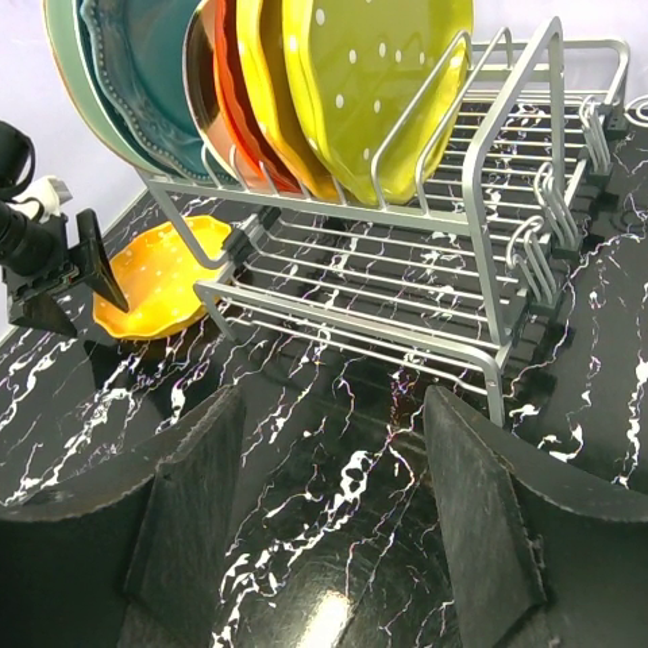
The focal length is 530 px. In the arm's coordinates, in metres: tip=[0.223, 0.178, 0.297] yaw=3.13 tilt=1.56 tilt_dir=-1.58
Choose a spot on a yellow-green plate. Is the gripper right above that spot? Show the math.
Yellow-green plate: pixel (362, 57)
Going straight down, the gripper lands at: (465, 611)
Gap right in the picture ~ 0.015 m (measured parallel to the ground, though from here the point appears left of the landing spot)
Gap up in the picture ~ 0.207 m
Picture right, in the arm's axes = (cos(yaw), sin(yaw)) = (cos(3.13), sin(3.13)) = (-1.000, 0.012)
Picture up, in the arm's axes = (-sin(yaw), cos(yaw)) = (-0.012, -1.000)
Move = gap right * picture right + gap up * picture up = 0.015 * (-1.000, 0.012) + 0.207 * (-0.012, -1.000) = (-0.017, -0.207) m
Target = tip + move = (0.223, 0.178) + (-0.017, -0.207) = (0.206, -0.029) m
Distance to move = sqrt((-0.017)**2 + (-0.207)**2) = 0.208 m
Lined up (within 0.02 m)? 0.208 >= 0.02, so no
